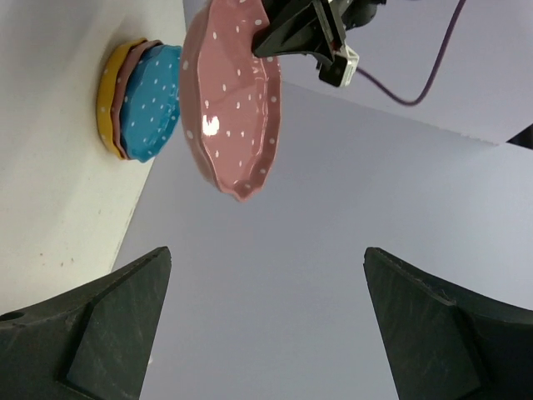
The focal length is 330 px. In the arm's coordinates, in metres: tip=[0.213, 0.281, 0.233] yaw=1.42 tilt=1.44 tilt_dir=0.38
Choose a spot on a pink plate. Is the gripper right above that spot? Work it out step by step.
Pink plate: pixel (230, 87)
Spot straight below the gripper: left of the picture
Offset right in the picture ≈ 0.069 m
Offset up in the picture ≈ -0.200 m
Picture right, in the arm's axes = (cos(yaw), sin(yaw)) = (cos(1.42), sin(1.42)) = (0.150, 0.989)
Picture up, in the arm's axes = (-sin(yaw), cos(yaw)) = (-0.989, 0.150)
Move = offset right × picture right + offset up × picture up = 0.069 × (0.150, 0.989) + (-0.200) × (-0.989, 0.150) = (0.208, 0.038) m
Target = tip + move = (0.213, 0.281) + (0.208, 0.038) = (0.421, 0.319) m
Length of the move = √(0.208² + 0.038²) = 0.211 m
Lined up (within 0.02 m)? 0.211 ≥ 0.02, so no
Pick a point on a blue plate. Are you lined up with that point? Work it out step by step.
Blue plate: pixel (151, 106)
Spot straight below the gripper: left of the picture
Offset right in the picture ≈ 0.016 m
Offset up in the picture ≈ -0.386 m
Picture right, in the arm's axes = (cos(yaw), sin(yaw)) = (cos(1.42), sin(1.42)) = (0.150, 0.989)
Picture up, in the arm's axes = (-sin(yaw), cos(yaw)) = (-0.989, 0.150)
Move = offset right × picture right + offset up × picture up = 0.016 × (0.150, 0.989) + (-0.386) × (-0.989, 0.150) = (0.384, -0.042) m
Target = tip + move = (0.213, 0.281) + (0.384, -0.042) = (0.597, 0.239) m
Length of the move = √(0.384² + (-0.042)²) = 0.386 m
Lined up (within 0.02 m)? 0.386 ≥ 0.02, so no
